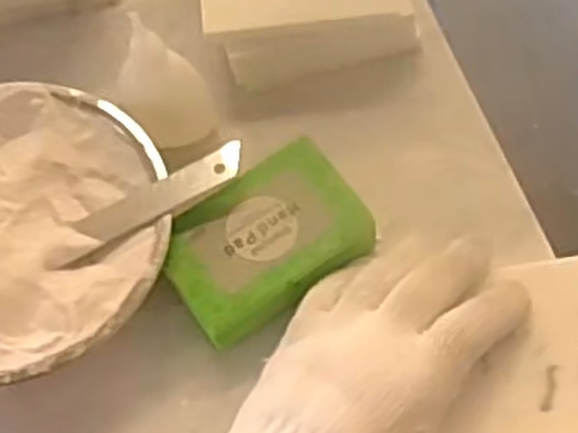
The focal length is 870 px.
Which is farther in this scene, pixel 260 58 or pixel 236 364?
pixel 260 58

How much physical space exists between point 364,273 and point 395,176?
7.8 cm

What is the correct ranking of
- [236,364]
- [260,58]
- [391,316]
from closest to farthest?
[391,316], [236,364], [260,58]

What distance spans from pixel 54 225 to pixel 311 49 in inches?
6.31

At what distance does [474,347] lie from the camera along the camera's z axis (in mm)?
368

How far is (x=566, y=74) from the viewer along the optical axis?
1515 mm

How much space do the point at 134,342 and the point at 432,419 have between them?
0.484 ft

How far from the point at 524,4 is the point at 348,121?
1229 millimetres

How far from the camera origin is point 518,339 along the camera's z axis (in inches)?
15.58

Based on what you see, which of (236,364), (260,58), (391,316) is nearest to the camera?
(391,316)

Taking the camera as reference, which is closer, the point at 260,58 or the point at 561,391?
the point at 561,391

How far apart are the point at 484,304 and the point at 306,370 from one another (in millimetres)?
85

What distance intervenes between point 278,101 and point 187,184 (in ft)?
0.334

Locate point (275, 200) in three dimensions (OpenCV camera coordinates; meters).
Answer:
(-0.006, -0.007, 0.419)

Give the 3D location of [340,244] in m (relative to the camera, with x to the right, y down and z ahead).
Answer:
(0.024, 0.013, 0.409)

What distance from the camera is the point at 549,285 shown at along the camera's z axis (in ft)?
1.329

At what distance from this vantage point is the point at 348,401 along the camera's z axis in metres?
0.343

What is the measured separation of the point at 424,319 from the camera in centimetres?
37.4

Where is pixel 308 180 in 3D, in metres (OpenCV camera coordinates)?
(0.009, -0.017, 0.421)

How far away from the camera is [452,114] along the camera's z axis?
0.470 meters

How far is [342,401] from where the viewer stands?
34.3 centimetres

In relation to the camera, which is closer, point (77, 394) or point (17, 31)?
point (77, 394)

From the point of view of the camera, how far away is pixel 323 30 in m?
0.459
